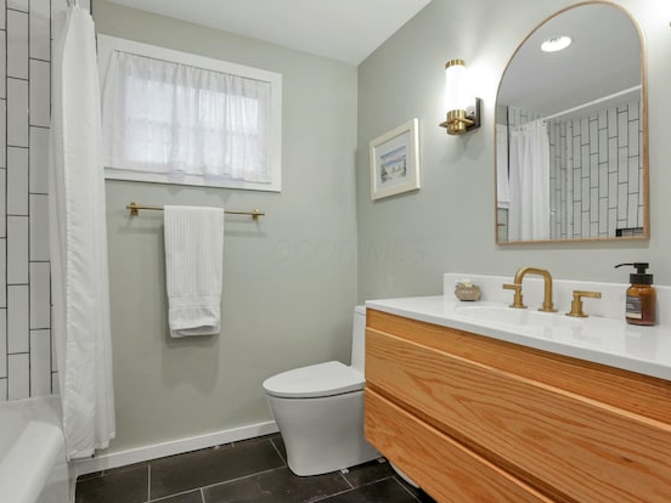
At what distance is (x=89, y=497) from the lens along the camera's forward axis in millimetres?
1676

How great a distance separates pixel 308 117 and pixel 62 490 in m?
2.11

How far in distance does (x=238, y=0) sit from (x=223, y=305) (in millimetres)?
1603

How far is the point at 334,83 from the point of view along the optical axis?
245 cm

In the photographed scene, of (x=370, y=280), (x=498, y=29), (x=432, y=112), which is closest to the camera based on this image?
(x=498, y=29)

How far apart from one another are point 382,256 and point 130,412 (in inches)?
62.2

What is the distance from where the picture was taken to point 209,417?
2.12 metres

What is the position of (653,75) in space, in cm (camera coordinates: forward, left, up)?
(102, -90, 50)

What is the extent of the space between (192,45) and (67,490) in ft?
6.99

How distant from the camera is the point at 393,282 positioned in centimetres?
215

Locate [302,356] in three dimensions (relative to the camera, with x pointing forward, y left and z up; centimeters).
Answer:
(235, 21, -66)

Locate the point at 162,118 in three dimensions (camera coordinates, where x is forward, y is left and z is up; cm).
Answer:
(202, 92, 71)

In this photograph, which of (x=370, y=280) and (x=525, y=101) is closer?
(x=525, y=101)

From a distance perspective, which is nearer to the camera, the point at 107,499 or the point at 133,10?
the point at 107,499

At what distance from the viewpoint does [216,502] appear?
161 centimetres

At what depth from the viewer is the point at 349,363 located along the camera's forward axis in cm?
249

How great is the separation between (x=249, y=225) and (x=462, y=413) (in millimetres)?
1602

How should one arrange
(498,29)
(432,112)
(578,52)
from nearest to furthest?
(578,52)
(498,29)
(432,112)

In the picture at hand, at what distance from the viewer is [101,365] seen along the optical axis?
156 centimetres

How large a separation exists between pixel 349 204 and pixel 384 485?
159cm

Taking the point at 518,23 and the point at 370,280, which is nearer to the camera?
the point at 518,23

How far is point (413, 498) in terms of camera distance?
1.60 m

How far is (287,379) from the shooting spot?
6.04ft
